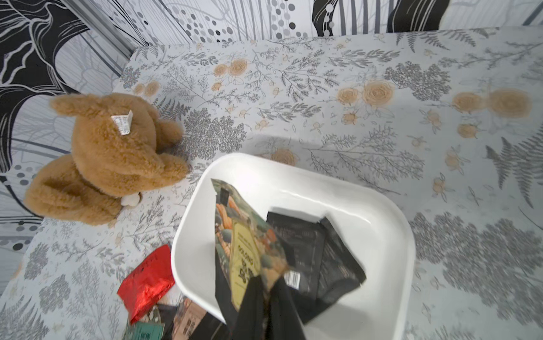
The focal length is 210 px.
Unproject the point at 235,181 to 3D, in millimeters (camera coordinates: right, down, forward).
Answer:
(-55, 15, 316)

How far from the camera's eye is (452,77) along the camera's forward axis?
0.296 metres

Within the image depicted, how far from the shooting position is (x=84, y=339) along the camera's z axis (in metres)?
0.322

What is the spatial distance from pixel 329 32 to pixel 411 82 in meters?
0.169

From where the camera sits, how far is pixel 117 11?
19.06 inches

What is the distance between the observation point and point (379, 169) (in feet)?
0.928

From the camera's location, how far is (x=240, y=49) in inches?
17.06

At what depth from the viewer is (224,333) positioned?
9.60 inches

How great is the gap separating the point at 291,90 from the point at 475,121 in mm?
250

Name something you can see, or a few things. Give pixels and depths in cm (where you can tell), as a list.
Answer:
- brown plush toy (113, 160): 28.0 cm
- yellow-labelled tea bag (244, 246)
- white storage box (376, 232): 25.4 cm

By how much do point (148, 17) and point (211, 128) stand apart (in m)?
0.318

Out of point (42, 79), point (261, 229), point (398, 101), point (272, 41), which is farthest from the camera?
point (42, 79)

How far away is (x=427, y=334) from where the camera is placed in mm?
221

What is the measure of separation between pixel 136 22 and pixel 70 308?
563 mm

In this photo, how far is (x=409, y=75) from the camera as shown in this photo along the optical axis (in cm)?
31.4

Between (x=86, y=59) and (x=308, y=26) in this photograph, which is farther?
(x=86, y=59)

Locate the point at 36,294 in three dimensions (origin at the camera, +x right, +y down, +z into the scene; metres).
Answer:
(-0.424, 0.208, 0.376)

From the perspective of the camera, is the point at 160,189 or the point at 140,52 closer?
the point at 160,189
